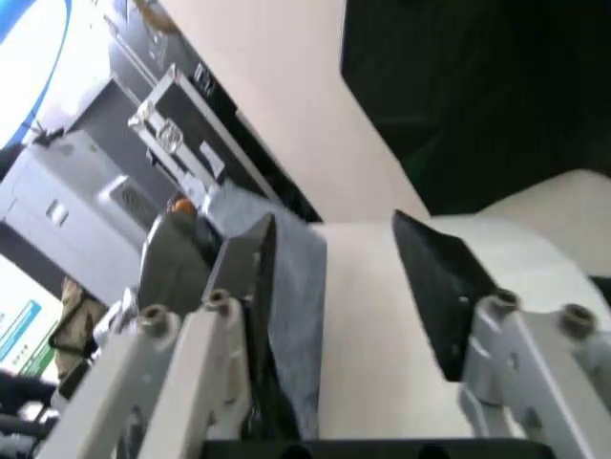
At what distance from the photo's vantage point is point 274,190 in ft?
4.48

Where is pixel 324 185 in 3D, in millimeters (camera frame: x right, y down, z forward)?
(55, -85, 761)

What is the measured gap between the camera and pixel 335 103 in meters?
0.55

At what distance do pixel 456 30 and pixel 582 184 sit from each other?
206mm

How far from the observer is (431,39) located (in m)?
0.34

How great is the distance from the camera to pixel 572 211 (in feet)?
1.28

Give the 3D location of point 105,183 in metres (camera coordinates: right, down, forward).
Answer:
(-1.009, -0.186, 1.586)

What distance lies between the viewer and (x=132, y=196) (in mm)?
1703

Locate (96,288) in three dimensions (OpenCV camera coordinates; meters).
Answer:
(-1.005, 0.209, 1.511)

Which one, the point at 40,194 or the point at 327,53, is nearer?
the point at 327,53

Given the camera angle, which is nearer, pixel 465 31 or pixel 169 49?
pixel 465 31

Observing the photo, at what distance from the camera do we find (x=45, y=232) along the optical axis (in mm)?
1380

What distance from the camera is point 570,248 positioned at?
0.42 metres

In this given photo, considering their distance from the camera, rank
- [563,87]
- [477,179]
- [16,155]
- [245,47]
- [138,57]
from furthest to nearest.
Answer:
[138,57], [16,155], [245,47], [477,179], [563,87]

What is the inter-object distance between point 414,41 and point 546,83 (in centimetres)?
13.4

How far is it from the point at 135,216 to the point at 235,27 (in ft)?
4.22

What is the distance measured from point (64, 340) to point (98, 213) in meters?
0.71

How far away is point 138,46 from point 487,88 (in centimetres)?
182.1

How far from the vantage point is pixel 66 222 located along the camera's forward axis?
4.546 feet

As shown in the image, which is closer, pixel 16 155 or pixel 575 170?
pixel 575 170

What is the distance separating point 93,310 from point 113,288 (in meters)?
0.32

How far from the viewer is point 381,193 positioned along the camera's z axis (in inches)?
24.84

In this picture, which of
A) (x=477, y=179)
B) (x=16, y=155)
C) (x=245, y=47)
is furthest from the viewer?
(x=16, y=155)
